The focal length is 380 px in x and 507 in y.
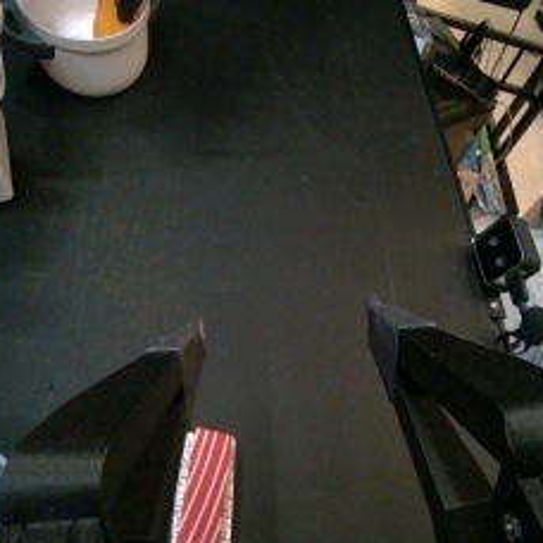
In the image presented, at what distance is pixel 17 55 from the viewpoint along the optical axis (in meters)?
0.373

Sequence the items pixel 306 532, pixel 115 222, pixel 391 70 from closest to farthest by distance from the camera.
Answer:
pixel 306 532
pixel 115 222
pixel 391 70

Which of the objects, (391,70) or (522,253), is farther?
(391,70)

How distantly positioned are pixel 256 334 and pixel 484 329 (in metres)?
0.230

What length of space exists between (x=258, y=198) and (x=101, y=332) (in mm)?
167

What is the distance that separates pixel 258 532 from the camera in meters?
0.261

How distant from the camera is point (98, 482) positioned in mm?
69

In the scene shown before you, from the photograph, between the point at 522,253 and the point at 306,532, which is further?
the point at 522,253

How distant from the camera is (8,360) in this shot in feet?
0.885

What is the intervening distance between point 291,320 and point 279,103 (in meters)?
0.201

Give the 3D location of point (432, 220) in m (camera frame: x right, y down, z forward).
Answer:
(0.176, -0.042, 0.404)

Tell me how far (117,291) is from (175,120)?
153 mm

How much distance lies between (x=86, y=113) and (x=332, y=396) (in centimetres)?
30.6

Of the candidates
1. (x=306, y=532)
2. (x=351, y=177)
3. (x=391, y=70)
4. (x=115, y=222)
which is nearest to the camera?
(x=306, y=532)

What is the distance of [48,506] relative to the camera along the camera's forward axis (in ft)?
0.228

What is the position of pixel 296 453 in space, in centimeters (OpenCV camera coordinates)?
(1.9, 10.5, 28.7)

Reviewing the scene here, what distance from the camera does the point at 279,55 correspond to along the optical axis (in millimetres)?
456

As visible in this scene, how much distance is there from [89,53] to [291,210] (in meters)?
0.215

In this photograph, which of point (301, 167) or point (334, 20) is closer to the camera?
point (301, 167)

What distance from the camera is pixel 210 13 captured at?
461 millimetres

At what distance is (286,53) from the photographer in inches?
18.13

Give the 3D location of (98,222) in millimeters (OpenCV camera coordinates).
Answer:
(-149, -32, 324)

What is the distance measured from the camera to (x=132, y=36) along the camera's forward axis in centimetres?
35.5
